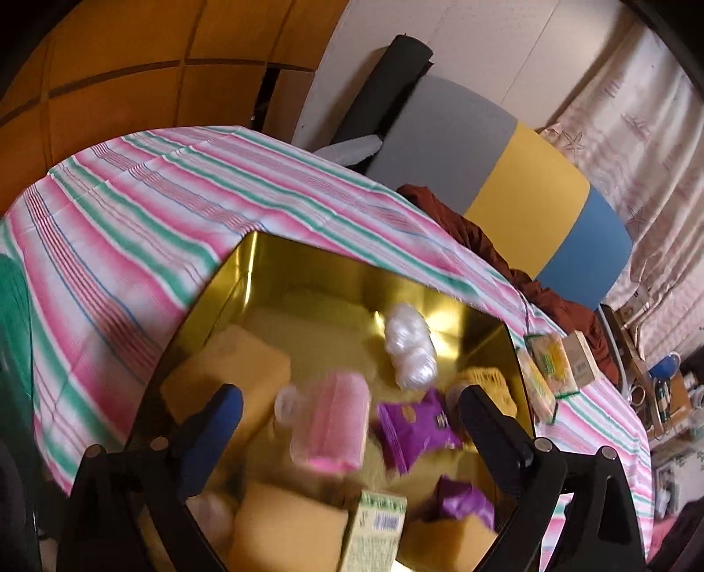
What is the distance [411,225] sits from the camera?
1.290 ft

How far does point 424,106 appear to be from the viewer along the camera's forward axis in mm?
723

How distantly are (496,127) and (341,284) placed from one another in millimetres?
898

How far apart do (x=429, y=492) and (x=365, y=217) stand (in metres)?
0.354

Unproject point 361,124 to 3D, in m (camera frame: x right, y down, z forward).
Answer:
(0.047, -0.708, 0.873)

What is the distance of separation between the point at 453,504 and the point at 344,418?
93 millimetres

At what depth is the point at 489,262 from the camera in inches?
19.63

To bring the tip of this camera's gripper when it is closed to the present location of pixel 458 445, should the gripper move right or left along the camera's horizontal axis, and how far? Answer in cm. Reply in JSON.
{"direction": "right", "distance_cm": 8.8}

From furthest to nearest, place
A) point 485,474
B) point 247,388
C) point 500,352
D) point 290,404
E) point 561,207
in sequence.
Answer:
1. point 561,207
2. point 500,352
3. point 485,474
4. point 290,404
5. point 247,388

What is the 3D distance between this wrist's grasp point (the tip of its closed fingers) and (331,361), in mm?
91

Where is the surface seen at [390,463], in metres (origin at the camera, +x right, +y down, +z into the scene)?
(0.030, 0.116, 0.177)

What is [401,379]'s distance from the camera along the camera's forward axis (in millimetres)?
210

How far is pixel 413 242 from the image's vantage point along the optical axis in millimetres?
378

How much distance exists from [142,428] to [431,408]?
0.190 meters

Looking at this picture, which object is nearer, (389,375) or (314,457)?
(314,457)

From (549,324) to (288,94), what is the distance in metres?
1.225

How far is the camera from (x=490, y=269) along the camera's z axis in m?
0.432

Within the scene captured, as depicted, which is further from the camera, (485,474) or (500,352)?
(500,352)

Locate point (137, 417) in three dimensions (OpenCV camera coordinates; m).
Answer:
(-0.104, 0.054, 0.094)

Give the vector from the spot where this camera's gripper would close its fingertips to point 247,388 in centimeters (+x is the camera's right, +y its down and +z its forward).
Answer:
(-5.6, 0.9, 0.5)

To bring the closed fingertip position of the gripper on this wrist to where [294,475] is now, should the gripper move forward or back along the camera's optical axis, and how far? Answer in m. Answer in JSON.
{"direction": "forward", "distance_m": 0.020}

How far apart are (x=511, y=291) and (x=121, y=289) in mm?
549

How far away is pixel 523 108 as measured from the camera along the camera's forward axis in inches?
28.12

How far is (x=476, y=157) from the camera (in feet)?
2.444

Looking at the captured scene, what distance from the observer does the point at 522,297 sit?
1.411 feet

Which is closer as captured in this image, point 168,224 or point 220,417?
point 220,417

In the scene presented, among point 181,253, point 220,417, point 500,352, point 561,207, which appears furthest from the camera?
point 561,207
